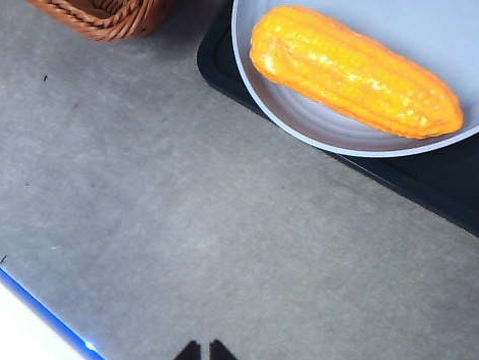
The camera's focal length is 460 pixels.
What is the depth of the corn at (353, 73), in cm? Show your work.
Real size ≈ 13.4 cm
Edges: (255, 27), (461, 124)
Size in pixels = √((461 − 255)² + (124 − 27)²) = 228 px
Distance from the camera = focal length × real size ÷ size in pixels = 460 × 13.4 ÷ 228 = 27.0 cm
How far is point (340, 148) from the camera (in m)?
0.286
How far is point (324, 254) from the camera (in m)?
0.302
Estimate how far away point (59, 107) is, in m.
0.389
